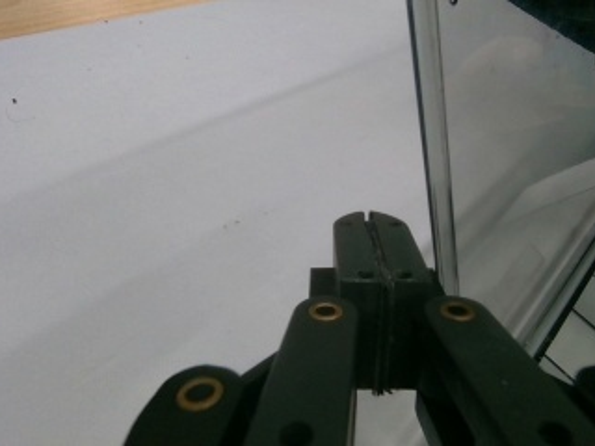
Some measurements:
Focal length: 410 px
Need to know how much deeper the spot at x=248, y=222 is than the spot at x=207, y=301. ~1.0 inches
Could you work out the distance between the spot at x=95, y=352 and the spot at x=92, y=97? ~5.5 inches
Tell me how far into the scene the spot at x=95, y=352 sits, measured from the camera. ~5.9 inches
Give me the depth of the spot at x=519, y=419. ~1.8 inches
ok so the spot at x=92, y=97 and the spot at x=341, y=80, which one is further away from the camera in this shot The spot at x=341, y=80
